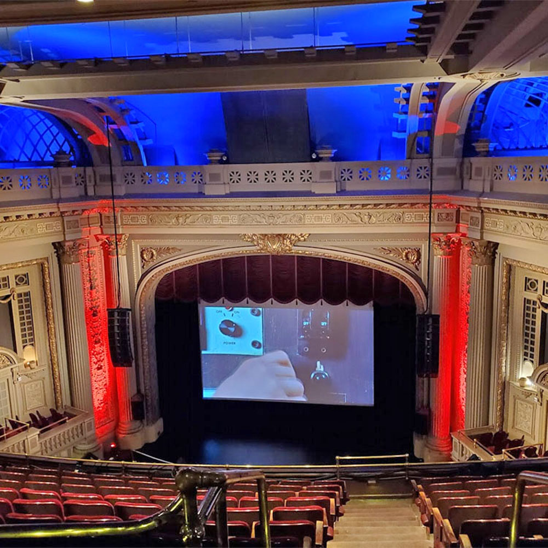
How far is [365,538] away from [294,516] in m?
1.00

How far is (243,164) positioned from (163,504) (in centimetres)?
676

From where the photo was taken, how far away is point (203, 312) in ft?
43.0

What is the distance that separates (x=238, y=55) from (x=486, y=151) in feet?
18.4

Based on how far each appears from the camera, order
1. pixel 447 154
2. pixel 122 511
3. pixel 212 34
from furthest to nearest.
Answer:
pixel 447 154 → pixel 212 34 → pixel 122 511

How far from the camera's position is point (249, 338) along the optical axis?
12.9 metres

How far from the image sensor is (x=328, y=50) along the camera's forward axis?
6207 millimetres

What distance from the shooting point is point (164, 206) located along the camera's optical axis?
11180mm

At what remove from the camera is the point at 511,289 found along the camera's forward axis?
985 cm

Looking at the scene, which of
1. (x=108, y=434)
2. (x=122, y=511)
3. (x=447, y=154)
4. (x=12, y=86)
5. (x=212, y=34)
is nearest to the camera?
(x=122, y=511)

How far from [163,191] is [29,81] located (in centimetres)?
421

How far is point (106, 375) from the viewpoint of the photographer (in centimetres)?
1223

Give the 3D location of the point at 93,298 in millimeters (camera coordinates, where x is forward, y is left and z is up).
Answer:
(11852, 3829, -517)

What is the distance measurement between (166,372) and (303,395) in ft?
10.7

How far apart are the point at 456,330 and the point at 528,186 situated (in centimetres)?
351

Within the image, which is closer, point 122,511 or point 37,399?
point 122,511

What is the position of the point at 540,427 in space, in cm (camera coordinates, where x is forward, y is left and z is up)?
(940, -447, -258)

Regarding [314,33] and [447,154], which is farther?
[447,154]

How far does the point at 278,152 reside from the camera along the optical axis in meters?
10.9

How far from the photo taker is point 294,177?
10656 mm

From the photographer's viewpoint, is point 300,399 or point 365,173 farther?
point 300,399

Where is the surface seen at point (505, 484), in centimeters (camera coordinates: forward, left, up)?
(657, -272, -248)

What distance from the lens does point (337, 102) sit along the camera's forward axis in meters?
10.9
